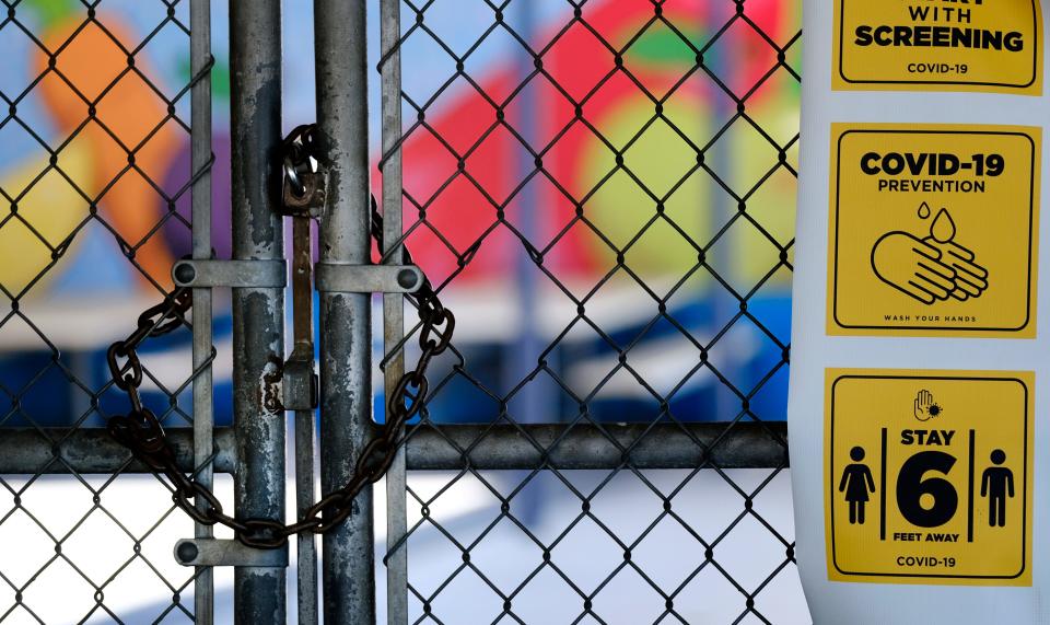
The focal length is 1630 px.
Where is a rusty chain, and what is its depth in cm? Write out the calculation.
Pixel: (370, 456)
Endpoints: (183, 509), (380, 217)
Apparent size = √((380 − 183)² + (509 − 217)²) = 352 px
Actual size ≈ 27.9 cm
Distance = focal length × actual size ÷ apparent size = 1630 × 27.9 ÷ 352 = 129.2 cm
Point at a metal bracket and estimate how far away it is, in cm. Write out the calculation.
Pixel: (231, 274)
Endpoints: (172, 273), (287, 275)
Apparent size = √((287 − 172)² + (275 − 273)²) = 115 px
Actual size ≈ 9.1 cm
Distance = focal length × actual size ÷ apparent size = 1630 × 9.1 ÷ 115 = 129.0 cm
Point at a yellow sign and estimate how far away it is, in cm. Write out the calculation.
Pixel: (930, 477)
Endpoints: (893, 372), (965, 582)
Apparent size = √((965 − 893)² + (582 − 372)²) = 222 px
Actual size ≈ 16.9 cm
Distance = focal length × actual size ÷ apparent size = 1630 × 16.9 ÷ 222 = 124.1 cm
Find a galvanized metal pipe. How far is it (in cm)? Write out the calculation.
Pixel: (597, 448)
Endpoints: (410, 448), (784, 448)
Apparent size = 784 − 410 = 374 px
Actual size ≈ 30.0 cm
Distance = focal length × actual size ÷ apparent size = 1630 × 30.0 ÷ 374 = 130.7 cm
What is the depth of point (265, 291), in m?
1.29
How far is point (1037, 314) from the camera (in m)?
1.24
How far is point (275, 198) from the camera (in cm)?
129.1
